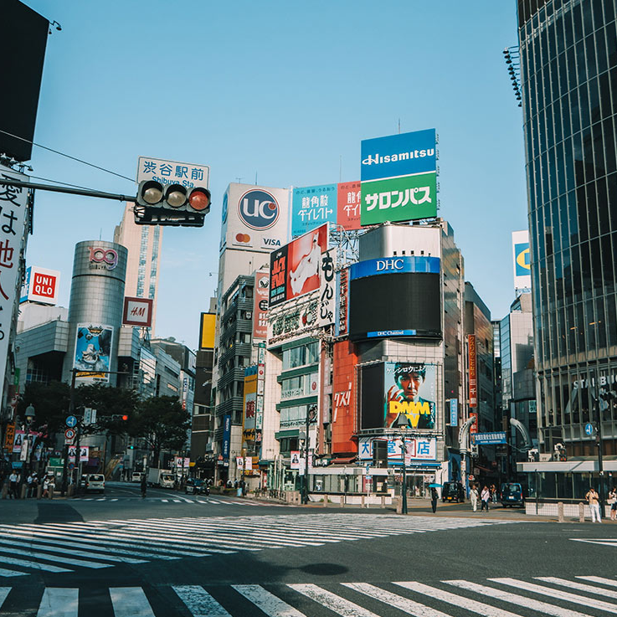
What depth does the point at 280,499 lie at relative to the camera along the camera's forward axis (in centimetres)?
6231

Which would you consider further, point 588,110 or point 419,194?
point 419,194

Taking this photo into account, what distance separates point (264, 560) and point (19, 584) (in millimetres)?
5219

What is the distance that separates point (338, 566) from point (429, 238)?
6492cm

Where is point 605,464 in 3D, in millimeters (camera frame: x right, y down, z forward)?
(20915, 10953, 47953)

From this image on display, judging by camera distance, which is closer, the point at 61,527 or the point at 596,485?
the point at 61,527

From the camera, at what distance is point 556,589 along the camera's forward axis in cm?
1164

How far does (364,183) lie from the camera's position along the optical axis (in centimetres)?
7821

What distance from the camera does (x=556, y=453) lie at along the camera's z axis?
190 feet

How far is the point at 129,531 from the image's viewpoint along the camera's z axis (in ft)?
68.8

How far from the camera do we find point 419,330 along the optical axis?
7106cm

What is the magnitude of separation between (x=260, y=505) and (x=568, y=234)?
35853 mm

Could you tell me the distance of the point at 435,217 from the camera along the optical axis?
245ft

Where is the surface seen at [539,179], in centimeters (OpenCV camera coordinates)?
(2210, -1233, 6518)

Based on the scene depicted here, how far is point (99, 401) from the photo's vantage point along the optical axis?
77.3 metres

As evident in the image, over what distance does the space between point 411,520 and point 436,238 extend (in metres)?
47.7

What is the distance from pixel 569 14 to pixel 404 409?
1594 inches

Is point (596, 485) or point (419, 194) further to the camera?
point (419, 194)

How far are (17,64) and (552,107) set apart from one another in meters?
48.6

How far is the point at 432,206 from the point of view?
74730 millimetres

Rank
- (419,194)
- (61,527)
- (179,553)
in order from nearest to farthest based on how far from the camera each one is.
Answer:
1. (179,553)
2. (61,527)
3. (419,194)

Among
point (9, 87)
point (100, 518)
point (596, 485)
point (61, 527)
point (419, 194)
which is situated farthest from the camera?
point (419, 194)

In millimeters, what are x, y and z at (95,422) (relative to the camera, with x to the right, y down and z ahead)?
(-23566, 12569, 75579)
